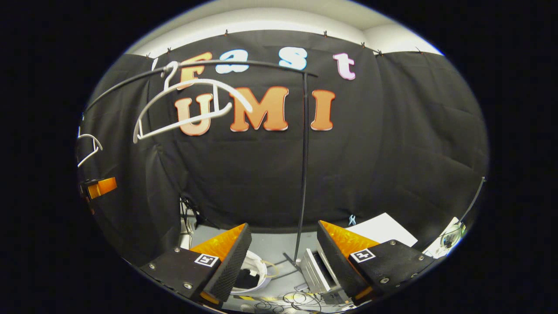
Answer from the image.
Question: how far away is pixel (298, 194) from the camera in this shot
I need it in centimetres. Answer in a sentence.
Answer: The depth of pixel (298, 194) is 114.8 centimetres.

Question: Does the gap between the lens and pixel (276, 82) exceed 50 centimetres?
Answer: yes

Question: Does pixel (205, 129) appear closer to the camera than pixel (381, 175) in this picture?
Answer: yes

